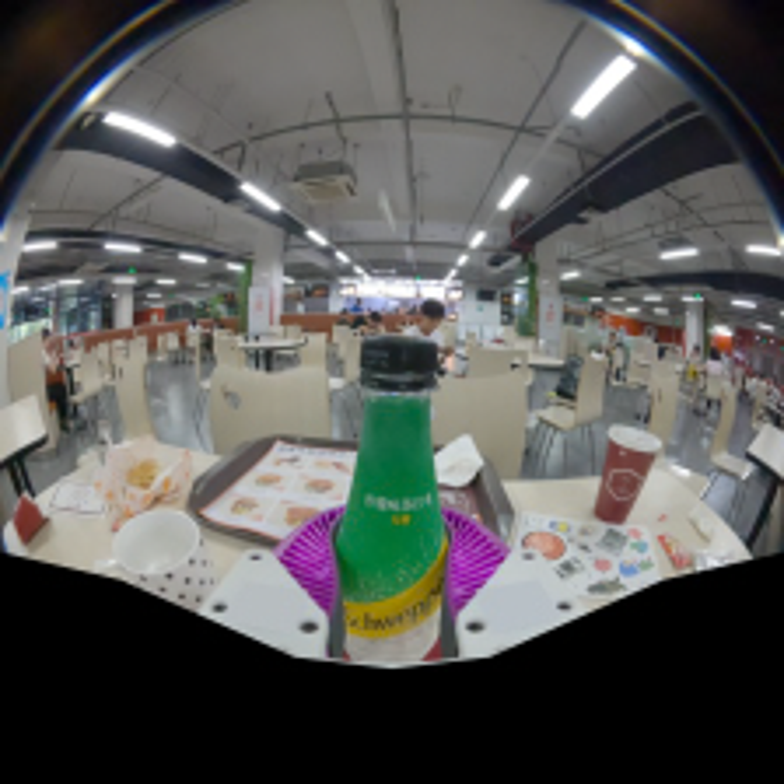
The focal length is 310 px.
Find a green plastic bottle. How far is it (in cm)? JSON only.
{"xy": [390, 544], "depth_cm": 9.2}
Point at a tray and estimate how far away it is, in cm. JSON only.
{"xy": [484, 498], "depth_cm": 37.5}
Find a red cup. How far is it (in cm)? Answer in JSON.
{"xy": [631, 453], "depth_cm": 28.8}
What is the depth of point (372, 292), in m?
7.05
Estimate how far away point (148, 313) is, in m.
5.68
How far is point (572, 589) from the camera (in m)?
0.22
